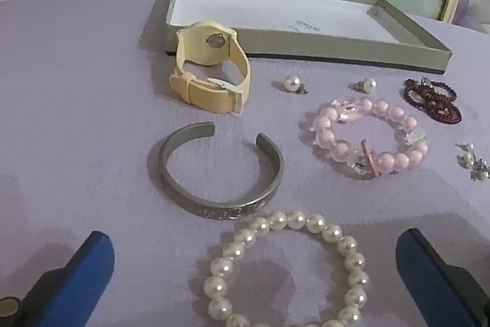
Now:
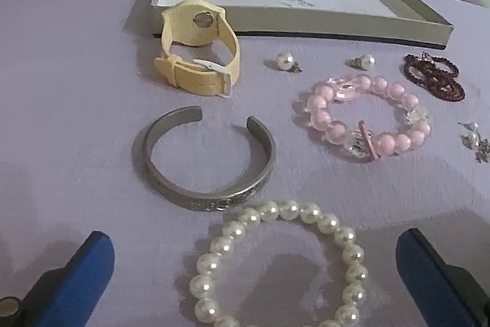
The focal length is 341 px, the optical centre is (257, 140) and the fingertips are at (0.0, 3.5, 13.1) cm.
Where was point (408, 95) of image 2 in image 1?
[408, 117]
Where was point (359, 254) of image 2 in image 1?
[361, 261]
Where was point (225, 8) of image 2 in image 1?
[236, 30]
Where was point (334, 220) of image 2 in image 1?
[337, 230]
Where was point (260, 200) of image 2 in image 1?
[269, 210]
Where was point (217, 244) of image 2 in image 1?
[229, 249]
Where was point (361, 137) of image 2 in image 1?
[363, 155]
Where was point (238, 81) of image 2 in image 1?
[248, 100]
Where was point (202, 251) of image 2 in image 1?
[215, 256]
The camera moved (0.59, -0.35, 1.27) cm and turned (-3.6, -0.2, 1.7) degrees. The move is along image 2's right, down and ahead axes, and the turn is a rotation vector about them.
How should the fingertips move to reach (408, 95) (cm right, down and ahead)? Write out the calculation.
Match in image 1: (408, 117)
Lens distortion: too large to triangulate
Depth by eye ≈ 22.1 cm
Right of the camera ≈ 10.6 cm
Down from the camera ≈ -3.1 cm
Offset = (right, down, depth) − fingertips = (10.6, -3.1, 22.1) − (0.0, 3.5, 13.1) = (10.6, -6.6, 9.0) cm
Would closing now pinch that exact spot? no
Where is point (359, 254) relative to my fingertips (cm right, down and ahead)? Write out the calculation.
Match in image 1: (361, 261)
Lens distortion: too large to triangulate
Depth by eye ≈ 13.2 cm
Right of the camera ≈ 4.3 cm
Down from the camera ≈ 4.8 cm
Offset = (right, down, depth) − fingertips = (4.3, 4.8, 13.2) − (0.0, 3.5, 13.1) = (4.3, 1.3, 0.1) cm
Would closing now pinch that exact spot? maybe
